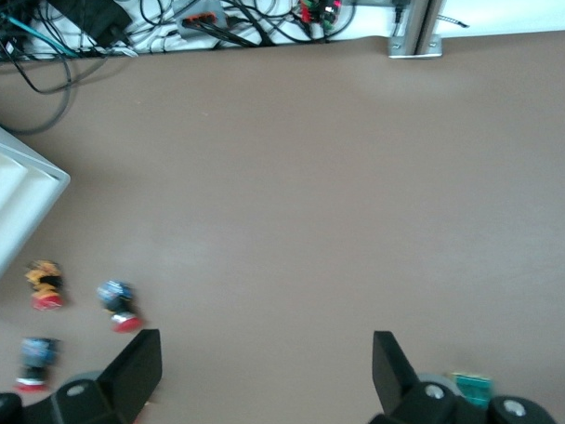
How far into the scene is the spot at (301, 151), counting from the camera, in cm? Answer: 59
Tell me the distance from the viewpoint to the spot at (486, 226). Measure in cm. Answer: 52
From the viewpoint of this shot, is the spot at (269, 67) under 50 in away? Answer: yep
